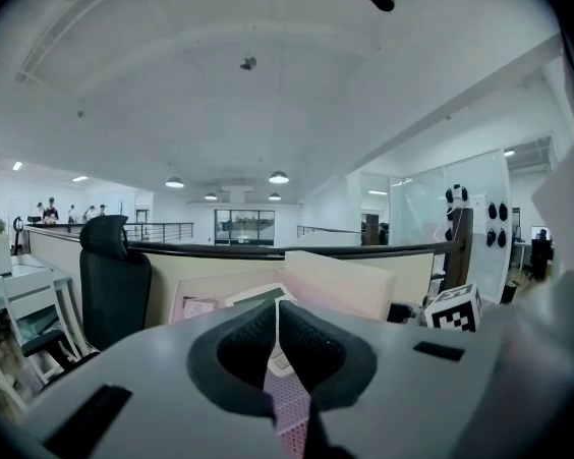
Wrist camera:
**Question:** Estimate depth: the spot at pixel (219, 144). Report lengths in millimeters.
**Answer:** 3746 mm

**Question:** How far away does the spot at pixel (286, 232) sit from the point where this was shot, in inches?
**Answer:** 273.2 in

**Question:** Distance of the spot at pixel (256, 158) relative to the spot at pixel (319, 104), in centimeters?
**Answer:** 271.3 cm

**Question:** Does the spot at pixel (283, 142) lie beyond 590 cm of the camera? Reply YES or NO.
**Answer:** NO

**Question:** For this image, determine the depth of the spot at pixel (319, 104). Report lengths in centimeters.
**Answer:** 257.9 cm

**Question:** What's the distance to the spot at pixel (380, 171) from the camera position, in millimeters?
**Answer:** 3220 mm

